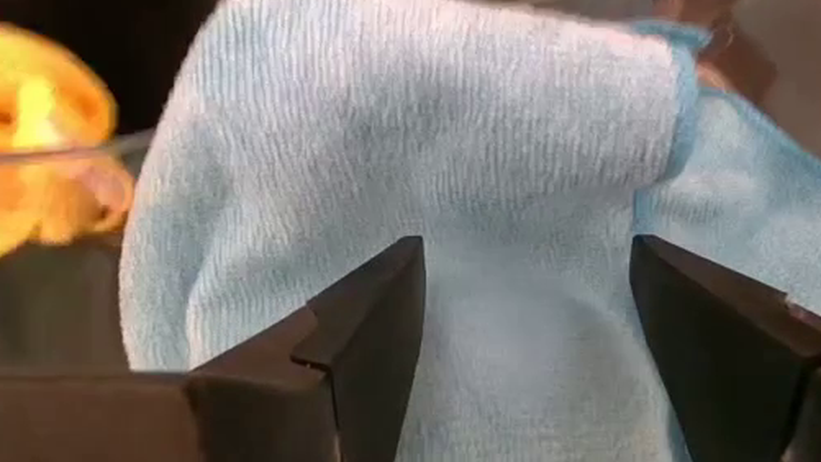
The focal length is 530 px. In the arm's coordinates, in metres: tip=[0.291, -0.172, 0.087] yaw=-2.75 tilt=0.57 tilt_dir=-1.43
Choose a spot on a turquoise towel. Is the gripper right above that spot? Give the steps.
Turquoise towel: pixel (441, 158)
Spot straight below the gripper: (528, 269)
Offset right in the picture ≈ -0.019 m
Offset up in the picture ≈ 0.021 m
Picture right, in the arm's axes = (cos(yaw), sin(yaw)) = (cos(-2.75), sin(-2.75)) = (-0.924, -0.382)
Picture up, in the arm's axes = (-sin(yaw), cos(yaw)) = (0.382, -0.924)
Move = offset right × picture right + offset up × picture up = -0.019 × (-0.924, -0.382) + 0.021 × (0.382, -0.924) = (0.026, -0.012) m
Goal = tip + move = (0.291, -0.172) + (0.026, -0.012) = (0.317, -0.184) m
Distance to move = √(0.026² + (-0.012)²) = 0.029 m
Lined up (within 0.02 m)? 0.029 ≥ 0.02, so no
